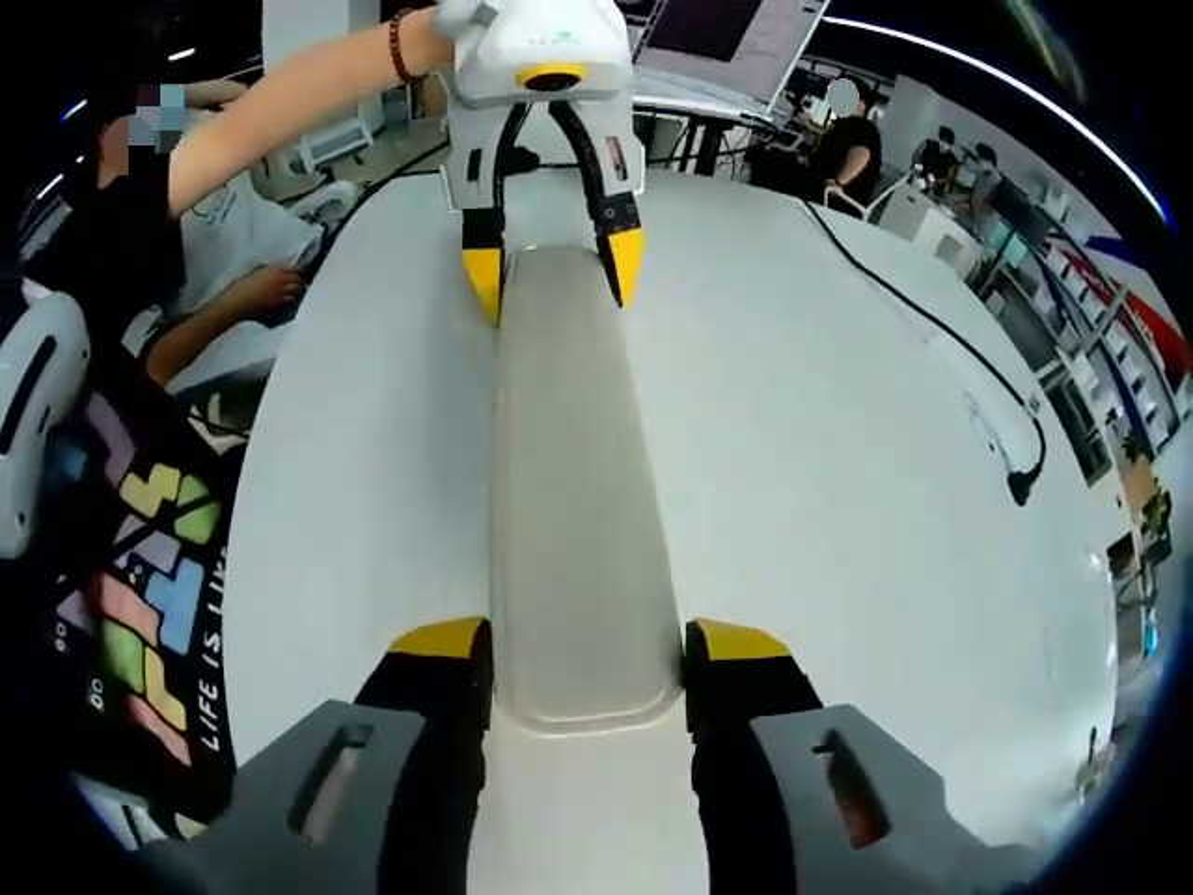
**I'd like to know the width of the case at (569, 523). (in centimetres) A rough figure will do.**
6

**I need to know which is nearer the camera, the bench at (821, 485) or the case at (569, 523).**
case

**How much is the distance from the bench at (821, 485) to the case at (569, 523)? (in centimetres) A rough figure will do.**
15

